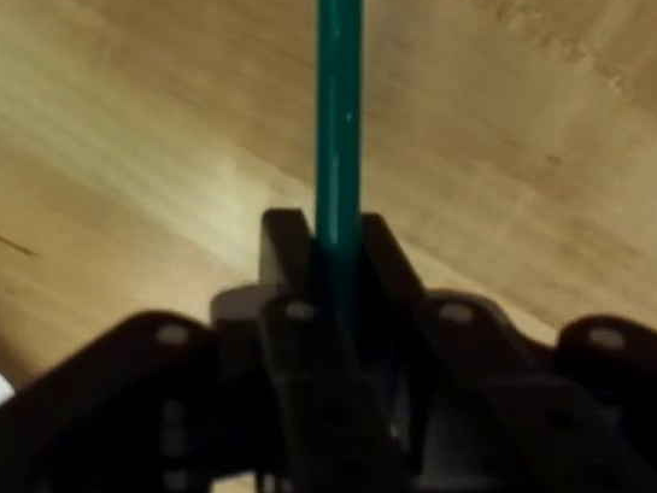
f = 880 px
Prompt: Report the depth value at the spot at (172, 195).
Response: Around 20.1 cm

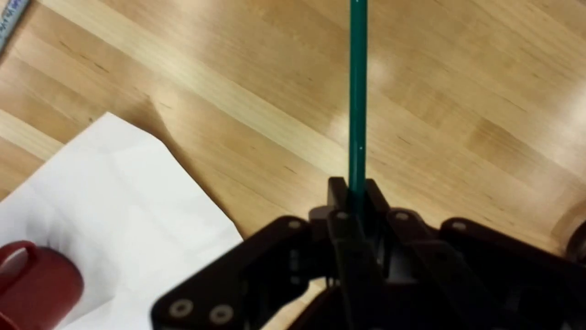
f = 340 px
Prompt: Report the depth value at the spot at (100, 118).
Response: Around 29.5 cm

